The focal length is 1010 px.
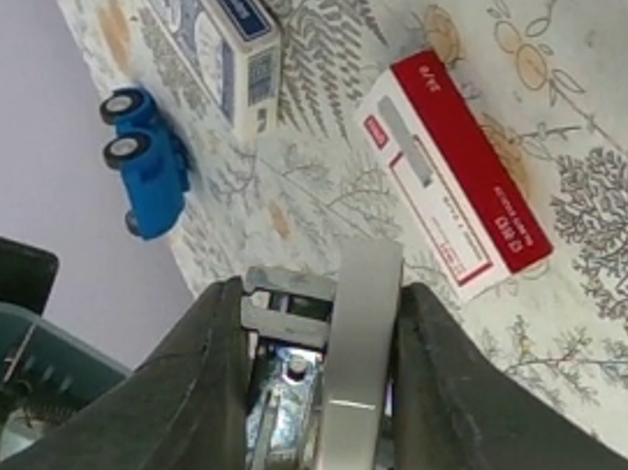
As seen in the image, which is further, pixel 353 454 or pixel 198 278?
pixel 198 278

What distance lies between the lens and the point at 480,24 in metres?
0.26

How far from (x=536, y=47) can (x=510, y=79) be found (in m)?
0.02

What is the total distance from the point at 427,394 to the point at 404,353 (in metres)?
0.02

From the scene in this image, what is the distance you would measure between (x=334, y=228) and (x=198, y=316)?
0.29 m

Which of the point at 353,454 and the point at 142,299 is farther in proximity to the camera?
the point at 142,299

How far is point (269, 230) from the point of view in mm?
508

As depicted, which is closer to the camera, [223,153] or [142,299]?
[223,153]

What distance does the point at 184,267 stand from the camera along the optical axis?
74.9 cm

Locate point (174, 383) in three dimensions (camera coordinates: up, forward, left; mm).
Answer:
(-15, 103, 14)

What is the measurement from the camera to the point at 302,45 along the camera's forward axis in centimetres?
36.5

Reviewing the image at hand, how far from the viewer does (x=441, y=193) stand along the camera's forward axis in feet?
0.93

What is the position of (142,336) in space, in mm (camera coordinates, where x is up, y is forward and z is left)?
(-80, 807, 136)

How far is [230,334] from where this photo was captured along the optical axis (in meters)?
0.12

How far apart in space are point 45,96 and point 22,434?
67.5 cm

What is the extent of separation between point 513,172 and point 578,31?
0.196 ft

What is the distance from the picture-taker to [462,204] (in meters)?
0.28

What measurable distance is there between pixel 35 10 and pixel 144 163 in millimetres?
291

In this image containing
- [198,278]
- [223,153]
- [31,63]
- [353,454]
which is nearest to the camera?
[353,454]

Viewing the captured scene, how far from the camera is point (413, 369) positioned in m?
0.11

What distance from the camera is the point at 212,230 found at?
0.62 meters

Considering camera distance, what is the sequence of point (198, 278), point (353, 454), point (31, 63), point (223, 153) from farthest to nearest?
point (31, 63) > point (198, 278) > point (223, 153) > point (353, 454)

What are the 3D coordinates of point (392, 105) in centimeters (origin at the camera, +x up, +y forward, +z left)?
(3.8, 28.7, -2.3)
